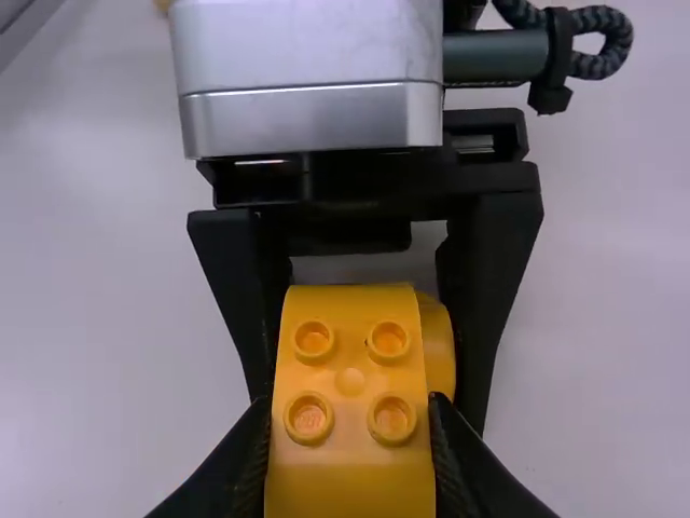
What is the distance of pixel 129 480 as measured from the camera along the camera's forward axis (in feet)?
0.470

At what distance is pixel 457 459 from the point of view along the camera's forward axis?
6.4 centimetres

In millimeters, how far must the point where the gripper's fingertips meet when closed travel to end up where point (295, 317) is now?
26

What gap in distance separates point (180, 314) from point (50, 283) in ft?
0.230

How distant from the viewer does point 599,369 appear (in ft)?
0.509

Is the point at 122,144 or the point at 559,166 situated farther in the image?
the point at 122,144

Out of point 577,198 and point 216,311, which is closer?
point 216,311

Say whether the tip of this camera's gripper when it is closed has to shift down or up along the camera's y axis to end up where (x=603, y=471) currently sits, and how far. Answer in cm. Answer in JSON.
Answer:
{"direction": "down", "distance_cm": 3.2}

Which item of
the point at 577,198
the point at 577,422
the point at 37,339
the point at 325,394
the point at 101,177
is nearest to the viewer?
the point at 325,394

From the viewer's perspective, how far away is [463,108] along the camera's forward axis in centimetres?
25.4

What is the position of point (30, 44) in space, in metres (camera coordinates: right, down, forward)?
(-0.256, -0.178, 0.340)

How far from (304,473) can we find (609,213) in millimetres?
189

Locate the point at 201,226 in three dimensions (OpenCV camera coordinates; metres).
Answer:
(-0.040, -0.011, 0.117)

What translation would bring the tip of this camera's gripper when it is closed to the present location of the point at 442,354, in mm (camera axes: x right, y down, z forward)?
(27, -8, 29)

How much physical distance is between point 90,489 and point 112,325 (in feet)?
0.211

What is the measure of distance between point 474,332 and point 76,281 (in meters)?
0.179

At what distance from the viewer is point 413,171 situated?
0.386ft

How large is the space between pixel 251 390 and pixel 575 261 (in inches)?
5.72

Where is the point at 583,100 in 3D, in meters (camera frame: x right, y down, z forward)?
(0.142, -0.097, 0.250)

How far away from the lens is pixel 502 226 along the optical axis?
117mm

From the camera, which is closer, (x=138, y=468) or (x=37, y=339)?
(x=138, y=468)

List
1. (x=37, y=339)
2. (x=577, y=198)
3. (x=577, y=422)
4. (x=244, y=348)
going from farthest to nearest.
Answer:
(x=577, y=198)
(x=37, y=339)
(x=577, y=422)
(x=244, y=348)

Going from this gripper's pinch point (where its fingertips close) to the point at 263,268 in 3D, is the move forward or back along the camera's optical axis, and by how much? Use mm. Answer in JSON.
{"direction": "forward", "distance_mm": 27}

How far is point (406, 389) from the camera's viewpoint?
0.086 metres

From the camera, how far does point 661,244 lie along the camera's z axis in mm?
186

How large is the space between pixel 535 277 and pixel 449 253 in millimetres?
58

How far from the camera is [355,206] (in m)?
0.124
